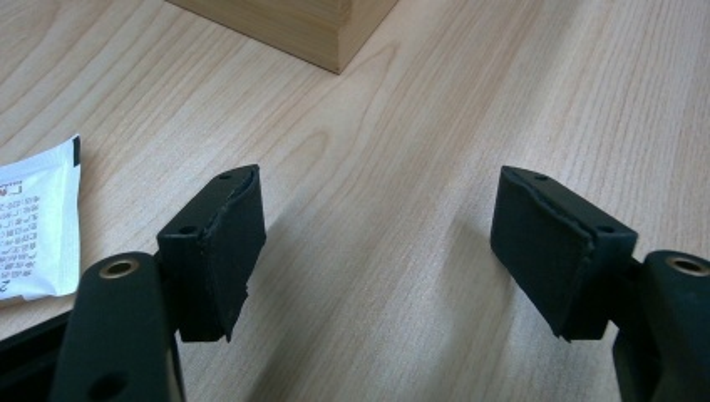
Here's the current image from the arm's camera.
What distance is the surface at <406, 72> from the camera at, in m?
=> 0.134
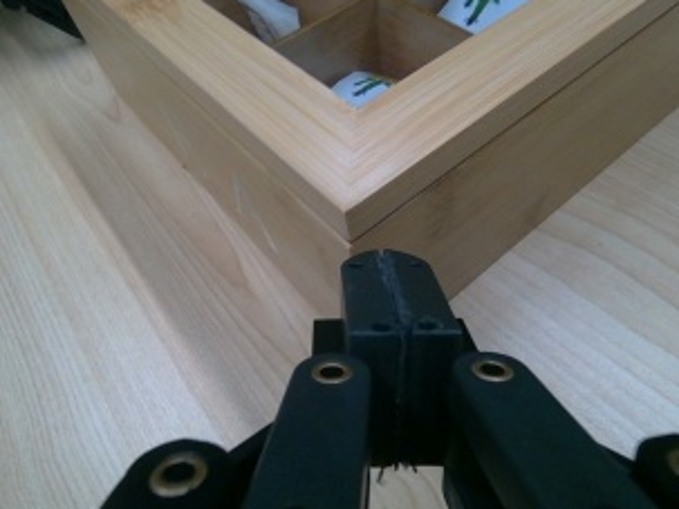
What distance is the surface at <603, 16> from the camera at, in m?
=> 0.130
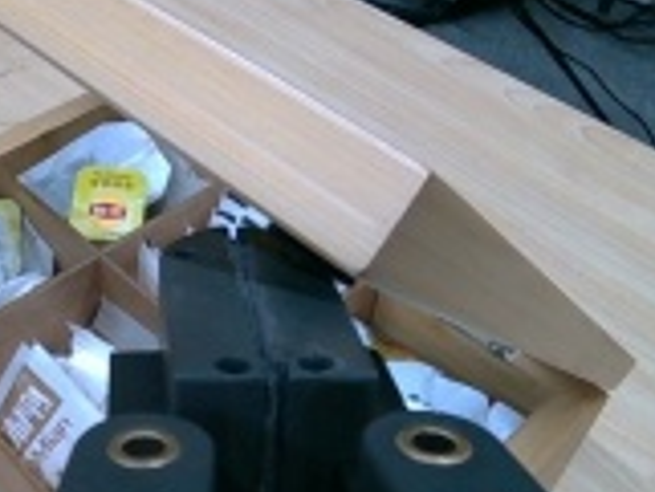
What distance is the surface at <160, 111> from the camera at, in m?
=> 0.091
